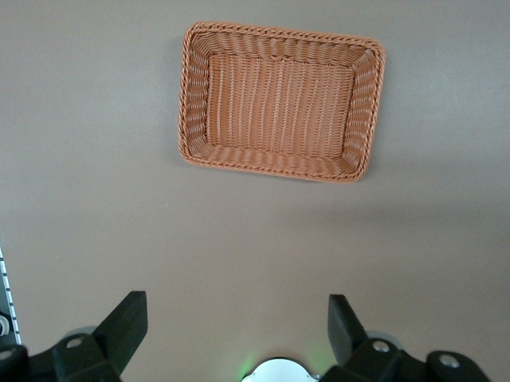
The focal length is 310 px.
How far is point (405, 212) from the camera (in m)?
0.626
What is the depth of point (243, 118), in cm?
60.2
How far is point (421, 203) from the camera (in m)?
0.619
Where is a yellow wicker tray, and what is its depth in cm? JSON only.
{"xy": [279, 101], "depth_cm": 59.0}
